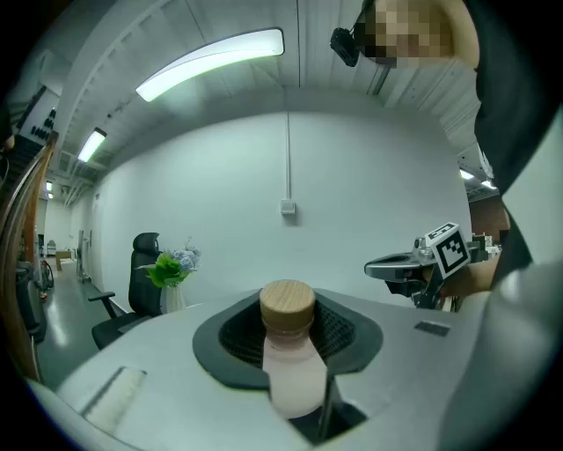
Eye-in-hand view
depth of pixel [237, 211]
In this image, the depth of pixel [237, 211] is roughly 34 inches.
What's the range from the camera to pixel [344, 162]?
Pixel [344, 162] appears at a camera distance of 33 inches.
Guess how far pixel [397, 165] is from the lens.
The depth of pixel [397, 165] is 32 inches.
